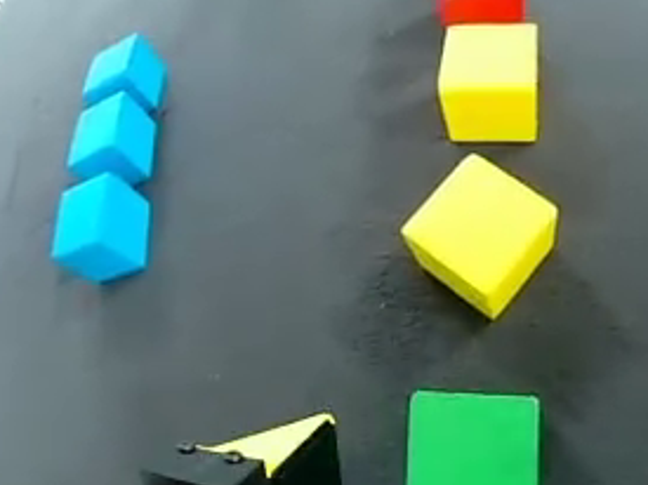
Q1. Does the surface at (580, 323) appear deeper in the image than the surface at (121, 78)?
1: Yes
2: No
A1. 2

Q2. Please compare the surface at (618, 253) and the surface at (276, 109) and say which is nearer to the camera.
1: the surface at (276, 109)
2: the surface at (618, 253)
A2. 2

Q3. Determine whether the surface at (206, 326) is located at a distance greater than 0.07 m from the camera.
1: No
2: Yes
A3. 2

